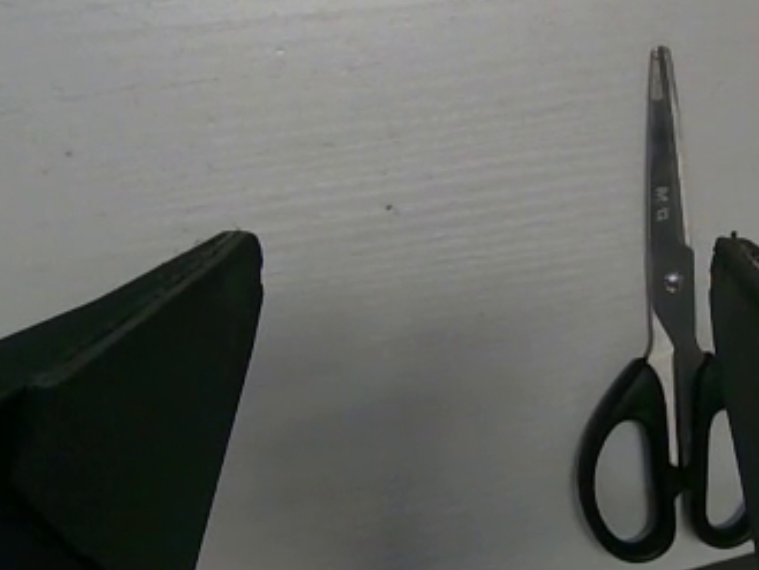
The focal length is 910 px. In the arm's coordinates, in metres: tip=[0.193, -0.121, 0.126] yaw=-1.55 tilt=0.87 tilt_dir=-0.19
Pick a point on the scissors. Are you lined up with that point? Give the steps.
Scissors: pixel (665, 393)
Where the gripper would land if it went straight down: (402, 197)
Gap right in the image ≈ 0.081 m
Gap up in the image ≈ -0.063 m
Image right, in the arm's axes = (cos(yaw), sin(yaw)) = (cos(-1.55), sin(-1.55)) = (0.021, -1.000)
Image up, in the arm's axes = (-sin(yaw), cos(yaw)) = (1.000, 0.021)
Move = gap right × image right + gap up × image up = 0.081 × (0.021, -1.000) + (-0.063) × (1.000, 0.021) = (-0.061, -0.082) m
New position = tip + move = (0.193, -0.121) + (-0.061, -0.082) = (0.132, -0.203) m
Length of the move = √((-0.061)² + (-0.082)²) = 0.102 m
Lined up (within 0.02 m)? 0.102 ≥ 0.02, so no
